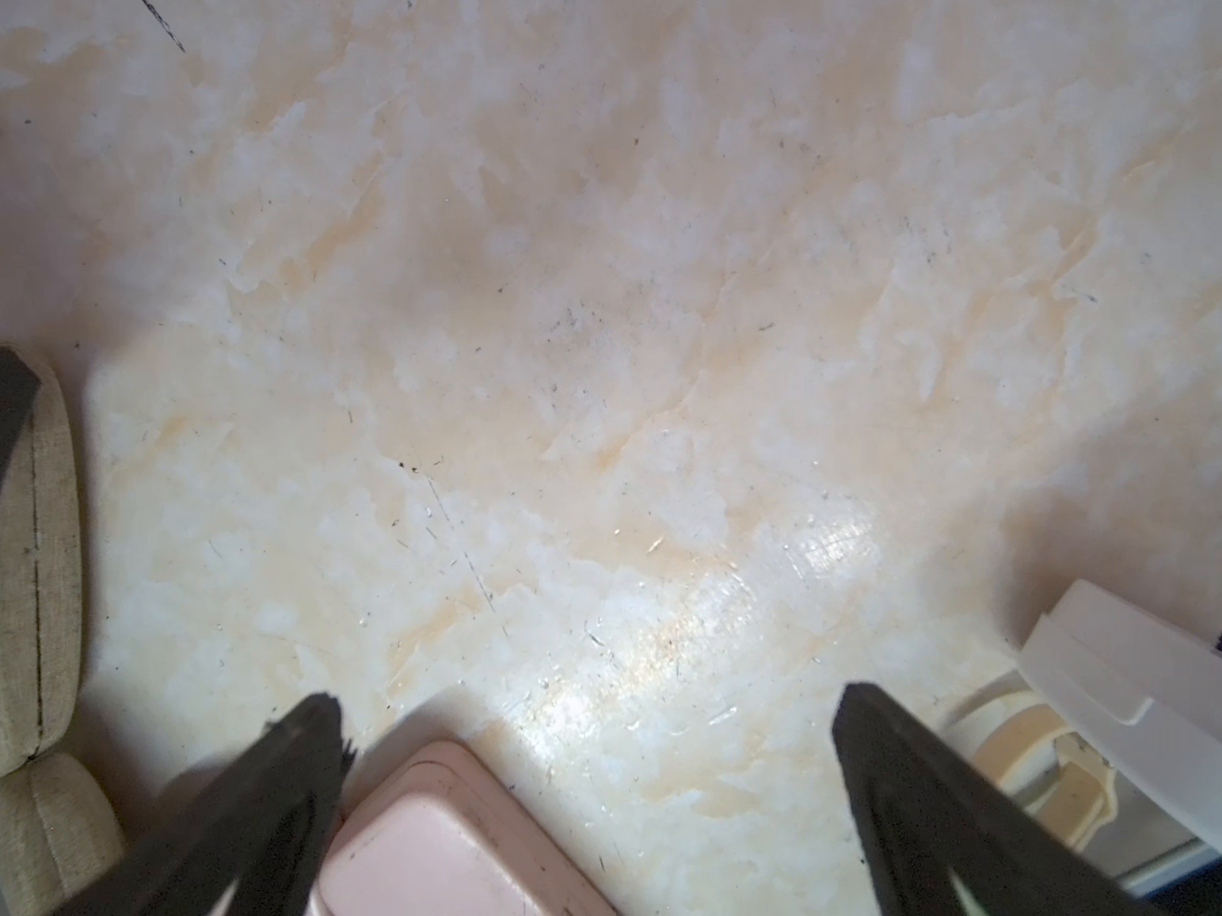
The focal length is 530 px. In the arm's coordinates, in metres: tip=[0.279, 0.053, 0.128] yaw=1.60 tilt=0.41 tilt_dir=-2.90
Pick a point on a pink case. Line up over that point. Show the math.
Pink case: at (446, 845)
Where the gripper would land: (615, 546)
Offset right in the picture ≈ -0.062 m
Offset up in the picture ≈ -0.103 m
Picture right, in the arm's axes = (cos(yaw), sin(yaw)) = (cos(1.60), sin(1.60)) = (-0.029, 1.000)
Picture up, in the arm's axes = (-sin(yaw), cos(yaw)) = (-1.000, -0.029)
Move = offset right * picture right + offset up * picture up = -0.062 * (-0.029, 1.000) + (-0.103) * (-1.000, -0.029) = (0.105, -0.059) m
Goal = tip + move = (0.279, 0.053) + (0.105, -0.059) = (0.384, -0.006) m
Distance to move = sqrt(0.105^2 + (-0.059)^2) = 0.120 m
Lined up already (within 0.02 m)? 0.120 >= 0.02, so no
